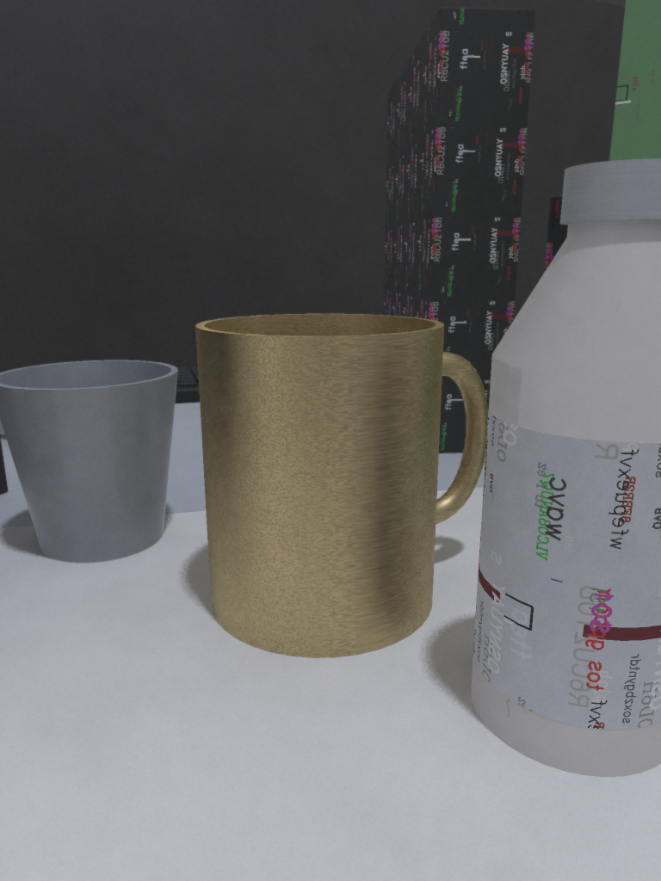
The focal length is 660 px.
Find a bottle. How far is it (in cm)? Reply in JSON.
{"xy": [578, 492], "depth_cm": 15.8}
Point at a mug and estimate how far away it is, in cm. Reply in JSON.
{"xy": [328, 475], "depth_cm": 21.1}
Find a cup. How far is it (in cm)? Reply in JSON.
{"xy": [92, 452], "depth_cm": 28.1}
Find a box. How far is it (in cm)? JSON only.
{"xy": [459, 187], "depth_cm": 42.3}
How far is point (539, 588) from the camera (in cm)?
17.0
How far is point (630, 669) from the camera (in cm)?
16.7
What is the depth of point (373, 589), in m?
0.226
